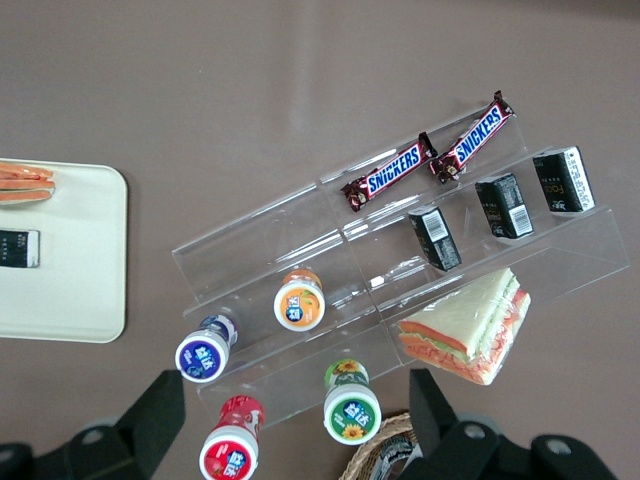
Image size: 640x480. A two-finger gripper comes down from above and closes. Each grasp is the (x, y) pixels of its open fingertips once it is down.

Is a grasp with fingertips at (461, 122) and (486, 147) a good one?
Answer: Yes

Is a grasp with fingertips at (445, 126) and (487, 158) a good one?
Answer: Yes

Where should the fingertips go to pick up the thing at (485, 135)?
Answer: [[455, 127], [480, 152]]

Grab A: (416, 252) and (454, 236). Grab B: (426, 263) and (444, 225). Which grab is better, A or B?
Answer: A

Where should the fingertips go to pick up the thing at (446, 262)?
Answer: [[406, 246], [457, 227]]

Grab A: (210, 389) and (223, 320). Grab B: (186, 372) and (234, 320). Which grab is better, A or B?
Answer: B

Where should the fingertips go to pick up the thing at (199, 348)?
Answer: [[192, 322], [227, 371]]

